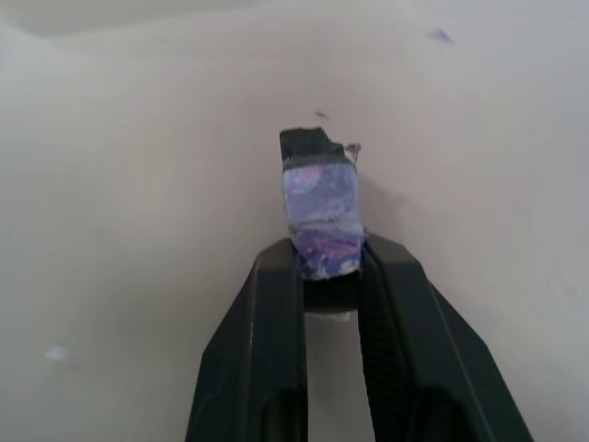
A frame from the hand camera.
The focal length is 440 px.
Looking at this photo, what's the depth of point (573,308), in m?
0.115 m

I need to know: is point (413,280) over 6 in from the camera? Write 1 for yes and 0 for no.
0

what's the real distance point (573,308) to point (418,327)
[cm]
7.4 cm

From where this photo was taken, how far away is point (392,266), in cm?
7.6 cm

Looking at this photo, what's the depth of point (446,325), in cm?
6.7 cm

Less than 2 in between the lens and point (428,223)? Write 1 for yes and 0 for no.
0

